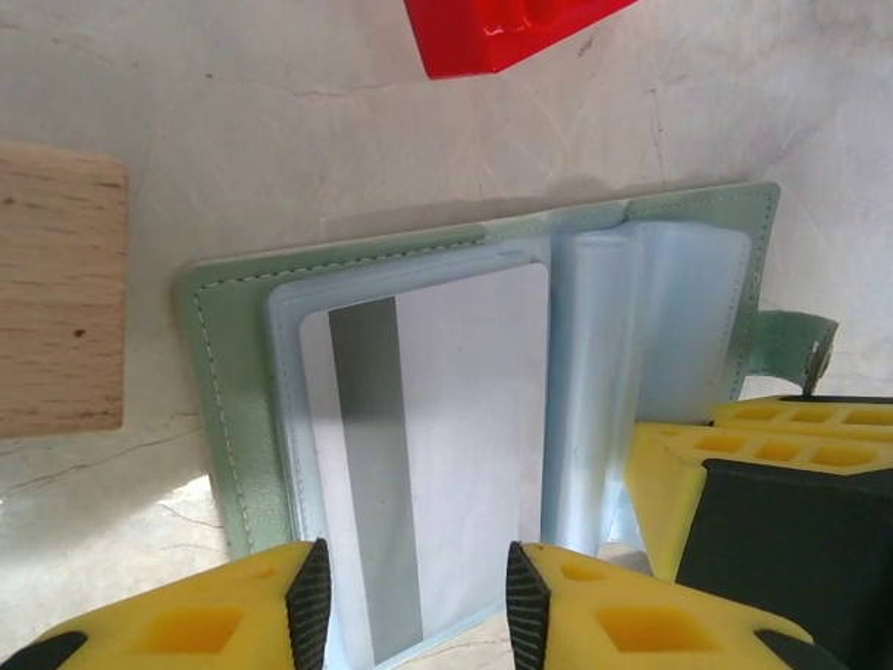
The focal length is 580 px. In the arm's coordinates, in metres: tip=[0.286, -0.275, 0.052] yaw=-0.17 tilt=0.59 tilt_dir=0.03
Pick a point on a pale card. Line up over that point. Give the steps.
Pale card: at (460, 425)
Where the gripper would land: (348, 499)
Offset right in the picture ≈ 0.027 m
Offset up in the picture ≈ 0.009 m
Picture right, in the arm's axes = (cos(yaw), sin(yaw)) = (cos(-0.17), sin(-0.17)) = (0.986, -0.169)
Picture up, in the arm's axes = (-sin(yaw), cos(yaw)) = (0.169, 0.986)
Move = offset right · picture right + offset up · picture up = 0.027 · (0.986, -0.169) + 0.009 · (0.169, 0.986) = (0.028, 0.004) m
New position = tip + move = (0.286, -0.275) + (0.028, 0.004) = (0.314, -0.271) m
Distance to move = √(0.028² + 0.004²) = 0.028 m
Already lined up (within 0.02 m)? 0.028 ≥ 0.02, so no
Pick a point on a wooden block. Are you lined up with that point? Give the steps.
Wooden block: at (35, 287)
Where the gripper would land: (348, 499)
Offset right in the picture ≈ -0.042 m
Offset up in the picture ≈ 0.052 m
Picture right, in the arm's axes = (cos(yaw), sin(yaw)) = (cos(-0.17), sin(-0.17)) = (0.986, -0.169)
Picture up, in the arm's axes = (-sin(yaw), cos(yaw)) = (0.169, 0.986)
Move = offset right · picture right + offset up · picture up = -0.042 · (0.986, -0.169) + 0.052 · (0.169, 0.986) = (-0.033, 0.058) m
New position = tip + move = (0.286, -0.275) + (-0.033, 0.058) = (0.253, -0.217) m
Distance to move = √((-0.033)² + 0.058²) = 0.067 m
Lined up (within 0.02 m)? 0.067 ≥ 0.02, so no
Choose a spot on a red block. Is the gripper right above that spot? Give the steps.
Red block: at (504, 28)
Where the gripper would land: (348, 499)
Offset right in the picture ≈ 0.024 m
Offset up in the picture ≈ 0.081 m
Picture right, in the arm's axes = (cos(yaw), sin(yaw)) = (cos(-0.17), sin(-0.17)) = (0.986, -0.169)
Picture up, in the arm's axes = (-sin(yaw), cos(yaw)) = (0.169, 0.986)
Move = offset right · picture right + offset up · picture up = 0.024 · (0.986, -0.169) + 0.081 · (0.169, 0.986) = (0.037, 0.076) m
New position = tip + move = (0.286, -0.275) + (0.037, 0.076) = (0.323, -0.199) m
Distance to move = √(0.037² + 0.076²) = 0.085 m
Lined up (within 0.02 m)? 0.085 ≥ 0.02, so no
